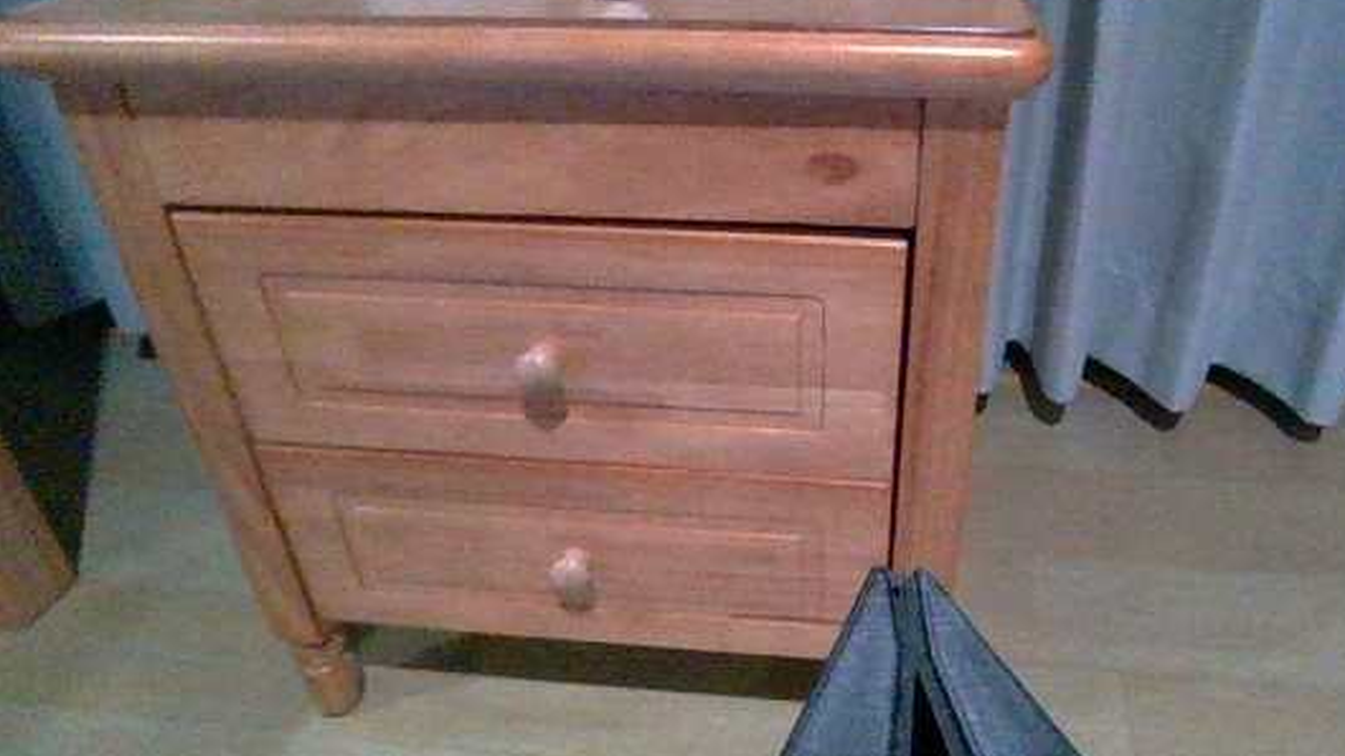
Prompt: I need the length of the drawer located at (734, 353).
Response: 0.373m.

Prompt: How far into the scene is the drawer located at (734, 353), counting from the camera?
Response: 0.524m.

